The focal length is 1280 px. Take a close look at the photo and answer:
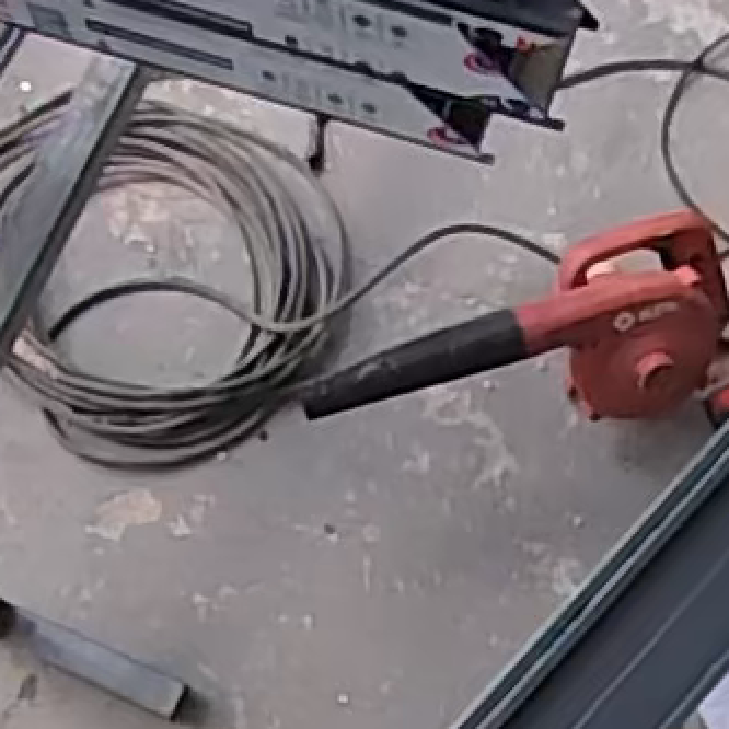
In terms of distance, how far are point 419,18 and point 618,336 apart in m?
0.765

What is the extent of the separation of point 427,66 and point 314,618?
0.859 m

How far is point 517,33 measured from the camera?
0.501 metres

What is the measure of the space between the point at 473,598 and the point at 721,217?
19.59 inches

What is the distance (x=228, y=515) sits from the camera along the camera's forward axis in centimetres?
132.2

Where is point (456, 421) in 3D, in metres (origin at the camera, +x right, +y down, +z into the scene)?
(0.097, 0.061, 1.356)

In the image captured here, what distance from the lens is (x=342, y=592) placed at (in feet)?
4.294

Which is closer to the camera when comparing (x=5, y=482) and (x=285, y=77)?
(x=285, y=77)

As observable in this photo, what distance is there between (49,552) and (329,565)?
0.940 feet

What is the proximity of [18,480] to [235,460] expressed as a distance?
222 mm

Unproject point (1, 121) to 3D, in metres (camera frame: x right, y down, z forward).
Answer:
(-0.389, -0.258, 1.393)

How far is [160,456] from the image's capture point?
133.4 cm

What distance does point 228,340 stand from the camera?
136.3 centimetres

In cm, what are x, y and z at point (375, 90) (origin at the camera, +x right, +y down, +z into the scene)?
(0.4, -11.9, 57.3)

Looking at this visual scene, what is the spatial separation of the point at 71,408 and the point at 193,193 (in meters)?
0.274

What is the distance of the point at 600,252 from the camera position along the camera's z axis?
127.0cm

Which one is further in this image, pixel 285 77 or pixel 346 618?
pixel 346 618

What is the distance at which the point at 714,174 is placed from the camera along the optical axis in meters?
1.438

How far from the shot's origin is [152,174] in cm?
140.7

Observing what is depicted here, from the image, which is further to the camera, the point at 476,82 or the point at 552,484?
the point at 552,484

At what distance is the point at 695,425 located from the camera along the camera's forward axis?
1.325 m
